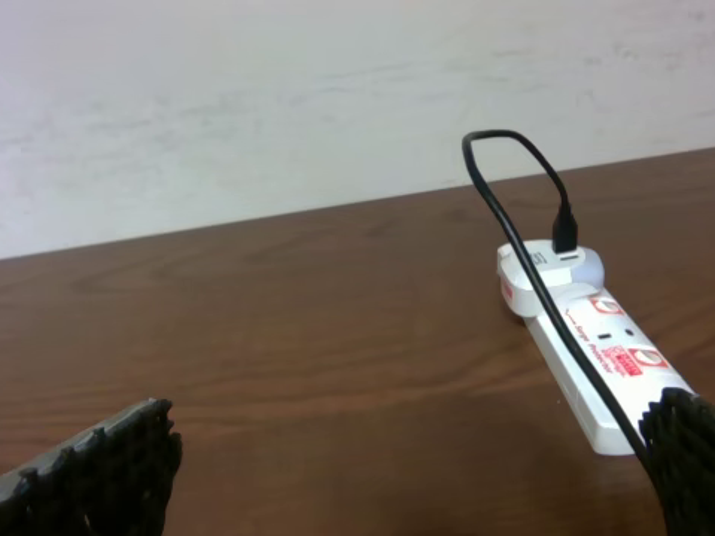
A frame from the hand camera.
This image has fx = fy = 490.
<question>Estimate the camera's range to the surface at x=647, y=279. In centimetres, please. A rough figure will do. Digits only.</question>
<answer>38</answer>
<question>I want to know how far the pale wall at x=371, y=103 is from the surface at x=647, y=279. In centimetres, please. A rough figure will do. Digits only.</question>
<answer>35</answer>
<question>Could you estimate how far the surface at x=556, y=106 is from the camera in centimetres? A rough figure will do. Digits only.</question>
<answer>57</answer>
<question>How far do you reckon the surface at x=26, y=85 is from the surface at x=556, y=106 in centimetres? A rough figure will do. Digits only.</question>
<answer>60</answer>
<question>What's the range from the camera to the surface at x=699, y=384 in centimetres? A rough figure will do. Digits only.</question>
<answer>29</answer>
